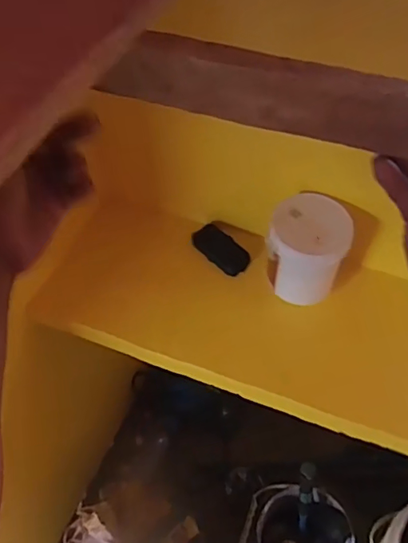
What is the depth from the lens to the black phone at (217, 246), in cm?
87.2
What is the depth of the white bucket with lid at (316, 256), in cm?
76.5
